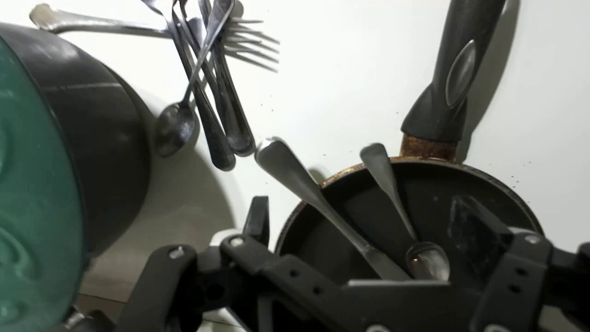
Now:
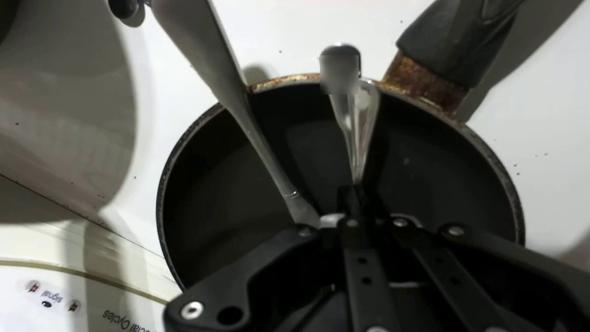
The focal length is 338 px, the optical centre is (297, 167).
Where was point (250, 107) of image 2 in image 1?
[324, 197]
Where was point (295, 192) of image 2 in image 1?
[367, 245]
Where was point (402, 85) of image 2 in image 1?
[415, 154]
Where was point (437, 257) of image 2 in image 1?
on the gripper
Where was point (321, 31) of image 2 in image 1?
[348, 134]
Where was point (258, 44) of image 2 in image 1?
[309, 155]
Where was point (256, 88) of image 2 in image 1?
[323, 185]
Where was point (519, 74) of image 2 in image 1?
[486, 120]
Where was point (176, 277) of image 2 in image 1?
out of view
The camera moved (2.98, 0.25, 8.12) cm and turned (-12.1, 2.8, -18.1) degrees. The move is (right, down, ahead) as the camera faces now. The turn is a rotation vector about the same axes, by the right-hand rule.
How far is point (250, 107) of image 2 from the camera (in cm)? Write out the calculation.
Same point in image 1: (324, 197)
Lens distortion: small
With the camera's turn undone = (324, 197) rotated by (12.1, -2.8, 18.1) degrees = (308, 131)
Shift in x = 308 - 250 = 58 px
Pixels from centre = 308 - 297 = 11 px
Depth = (focal length × move right - pixels from centre × move ahead) / shift = (338 × 2.98 - 11 × 8.12) / 58 = (1007.24 - 89.32) / 58 = 917.92 / 58 = 15.8 cm
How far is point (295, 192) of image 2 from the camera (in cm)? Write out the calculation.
Same point in image 1: (367, 245)
Lens distortion: small
With the camera's turn undone = (367, 245) rotated by (12.1, -2.8, 18.1) degrees = (333, 188)
Shift in x = 333 - 295 = 38 px
Pixels from centre = 333 - 297 = 36 px
Depth = (focal length × move right - pixels from centre × move ahead) / shift = (338 × 2.98 - 36 × 8.12) / 38 = (1007.24 - 292.32) / 38 = 714.92 / 38 = 18.8 cm
